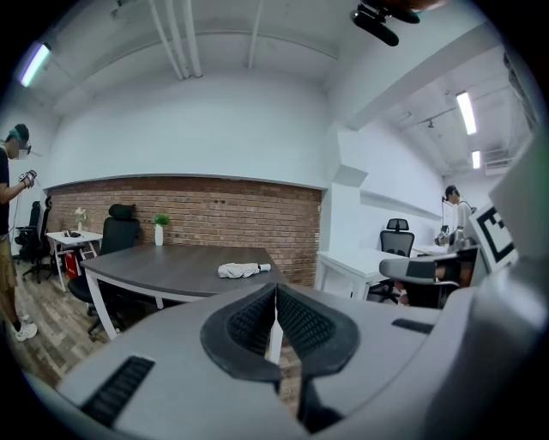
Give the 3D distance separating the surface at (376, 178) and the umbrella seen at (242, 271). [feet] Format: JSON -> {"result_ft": 6.7}
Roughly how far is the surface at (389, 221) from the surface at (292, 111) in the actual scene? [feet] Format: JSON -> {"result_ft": 7.0}
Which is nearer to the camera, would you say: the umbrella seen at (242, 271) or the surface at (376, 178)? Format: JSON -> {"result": "umbrella seen at (242, 271)"}
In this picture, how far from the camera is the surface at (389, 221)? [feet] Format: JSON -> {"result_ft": 5.5}
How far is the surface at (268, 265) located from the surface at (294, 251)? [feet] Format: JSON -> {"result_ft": 2.4}
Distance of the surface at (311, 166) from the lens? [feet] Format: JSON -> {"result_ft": 4.3}
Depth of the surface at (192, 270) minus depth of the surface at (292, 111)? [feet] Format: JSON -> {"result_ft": -2.2}
